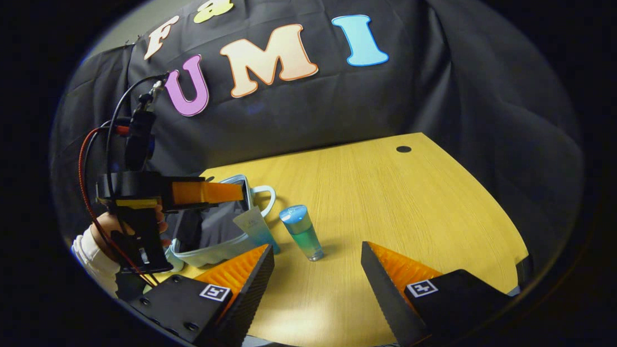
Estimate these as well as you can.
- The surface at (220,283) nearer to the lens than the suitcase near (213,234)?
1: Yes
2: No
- 1
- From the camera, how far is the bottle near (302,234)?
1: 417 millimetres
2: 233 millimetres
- 2
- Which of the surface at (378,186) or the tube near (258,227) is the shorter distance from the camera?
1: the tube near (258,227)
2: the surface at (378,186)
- 1
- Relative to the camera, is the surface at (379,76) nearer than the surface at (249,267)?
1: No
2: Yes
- 1
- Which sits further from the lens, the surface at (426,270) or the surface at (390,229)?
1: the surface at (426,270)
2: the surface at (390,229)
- 2
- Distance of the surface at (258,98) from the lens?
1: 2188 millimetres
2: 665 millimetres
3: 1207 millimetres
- 2
